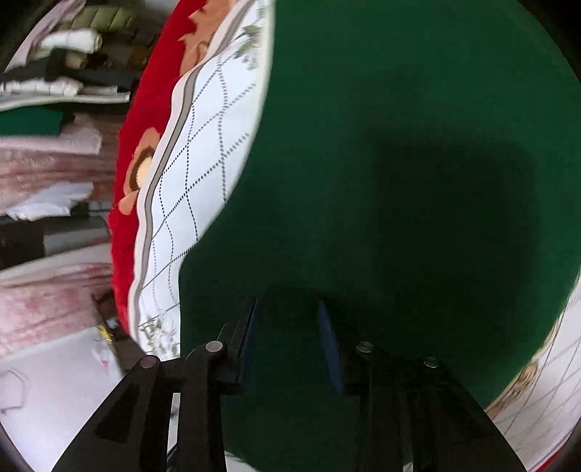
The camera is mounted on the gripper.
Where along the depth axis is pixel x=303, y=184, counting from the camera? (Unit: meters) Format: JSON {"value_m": 0.128}
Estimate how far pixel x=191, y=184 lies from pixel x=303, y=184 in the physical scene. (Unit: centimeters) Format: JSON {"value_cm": 9.9}
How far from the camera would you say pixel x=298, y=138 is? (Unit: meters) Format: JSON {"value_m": 0.125}
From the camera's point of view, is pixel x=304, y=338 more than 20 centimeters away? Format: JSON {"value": false}
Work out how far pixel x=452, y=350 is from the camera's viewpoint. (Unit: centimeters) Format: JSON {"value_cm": 9.5}
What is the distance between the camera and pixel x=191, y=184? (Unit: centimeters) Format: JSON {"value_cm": 16.5}
